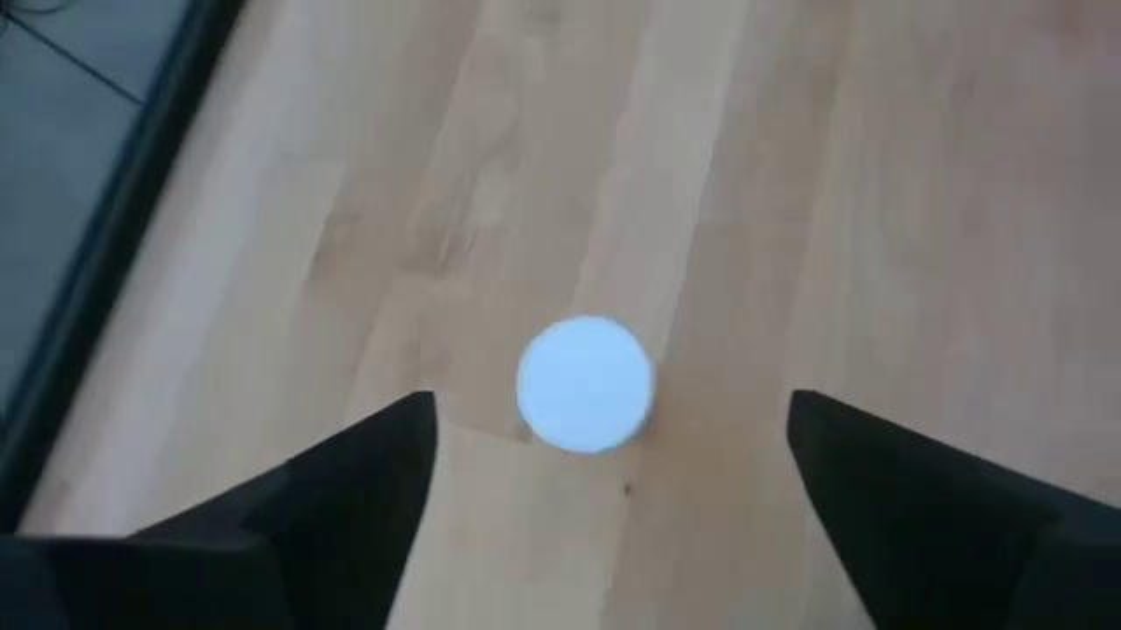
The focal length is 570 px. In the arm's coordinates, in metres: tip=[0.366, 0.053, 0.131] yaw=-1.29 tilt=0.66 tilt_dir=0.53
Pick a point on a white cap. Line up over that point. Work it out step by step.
White cap: pixel (585, 384)
Where the gripper would land: (651, 455)
Gap right in the image ≈ -0.018 m
Gap up in the image ≈ 0.019 m
Image right, in the arm's axes = (cos(yaw), sin(yaw)) = (cos(-1.29), sin(-1.29)) = (0.277, -0.961)
Image up, in the arm's axes = (-sin(yaw), cos(yaw)) = (0.961, 0.277)
Move = gap right × image right + gap up × image up = -0.018 × (0.277, -0.961) + 0.019 × (0.961, 0.277) = (0.013, 0.023) m
Target = tip + move = (0.366, 0.053) + (0.013, 0.023) = (0.379, 0.076) m
Length of the move = √(0.013² + 0.023²) = 0.026 m
Lined up before the move (within 0.02 m)? 0.026 ≥ 0.02, so no
